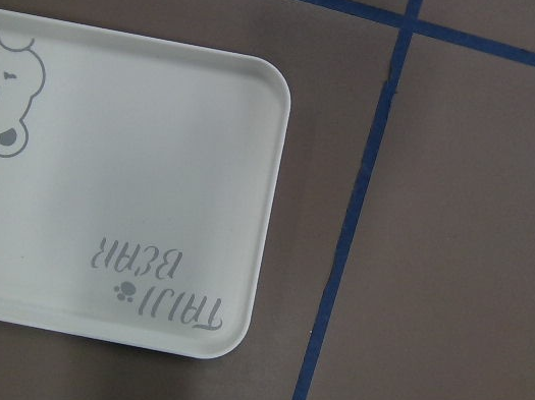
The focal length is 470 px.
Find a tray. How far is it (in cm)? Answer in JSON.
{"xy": [100, 163], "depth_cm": 35.3}
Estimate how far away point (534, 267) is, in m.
0.356
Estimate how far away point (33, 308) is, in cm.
35.4
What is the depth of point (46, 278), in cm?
35.4
